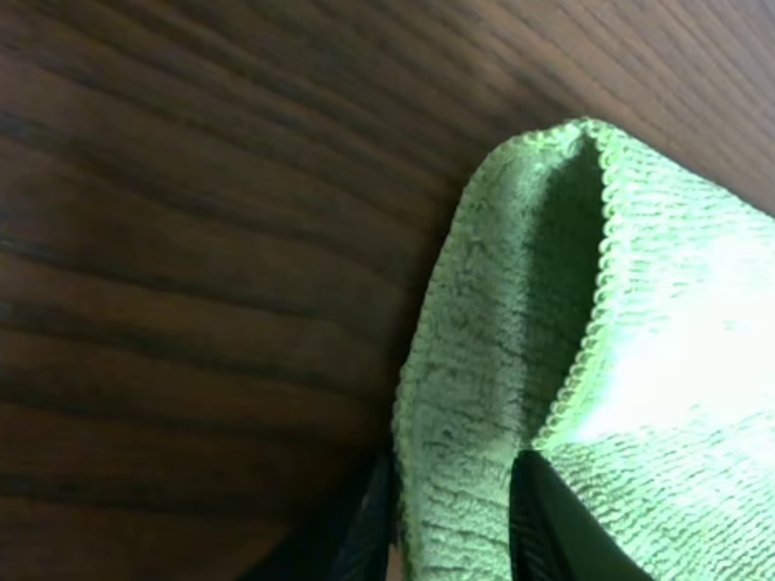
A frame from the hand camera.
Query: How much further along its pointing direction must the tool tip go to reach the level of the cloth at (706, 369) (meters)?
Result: 0.038
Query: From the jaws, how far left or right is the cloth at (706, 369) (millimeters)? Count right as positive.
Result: 65
